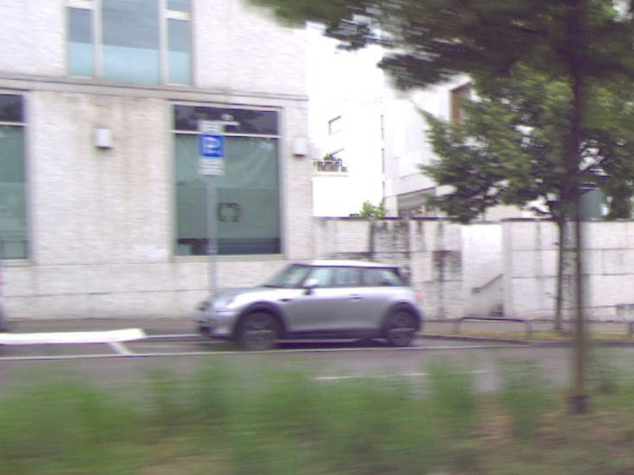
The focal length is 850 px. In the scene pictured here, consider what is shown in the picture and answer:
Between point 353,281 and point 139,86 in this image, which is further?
point 139,86

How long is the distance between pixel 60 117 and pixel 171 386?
50.0ft

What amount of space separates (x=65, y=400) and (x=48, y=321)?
11.6 m

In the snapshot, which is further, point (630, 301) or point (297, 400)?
point (630, 301)

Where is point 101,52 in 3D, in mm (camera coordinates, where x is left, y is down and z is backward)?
(4792, -4091, -21231)

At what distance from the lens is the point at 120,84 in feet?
68.6

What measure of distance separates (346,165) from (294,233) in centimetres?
5869

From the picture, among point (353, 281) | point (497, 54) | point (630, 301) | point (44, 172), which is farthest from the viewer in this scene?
point (630, 301)

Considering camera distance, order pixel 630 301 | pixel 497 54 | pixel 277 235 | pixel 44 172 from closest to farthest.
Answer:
pixel 497 54, pixel 44 172, pixel 277 235, pixel 630 301

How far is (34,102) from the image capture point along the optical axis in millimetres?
20340

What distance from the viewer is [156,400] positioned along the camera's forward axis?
621 centimetres

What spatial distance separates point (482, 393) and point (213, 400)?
99.3 inches

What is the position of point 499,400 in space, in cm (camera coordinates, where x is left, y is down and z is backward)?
(-135, 117, -618)

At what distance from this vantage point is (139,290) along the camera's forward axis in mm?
20882

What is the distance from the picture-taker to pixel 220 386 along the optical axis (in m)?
5.72

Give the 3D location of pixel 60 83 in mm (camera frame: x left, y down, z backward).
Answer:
(5495, -3252, -20537)

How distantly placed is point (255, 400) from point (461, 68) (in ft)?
9.61

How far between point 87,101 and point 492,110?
9.70 m

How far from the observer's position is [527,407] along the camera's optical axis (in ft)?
19.8

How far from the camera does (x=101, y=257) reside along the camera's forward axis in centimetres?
2069

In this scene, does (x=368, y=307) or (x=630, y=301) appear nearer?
(x=368, y=307)

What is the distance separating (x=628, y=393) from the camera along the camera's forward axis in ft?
21.5

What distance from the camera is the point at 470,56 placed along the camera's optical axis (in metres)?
7.11
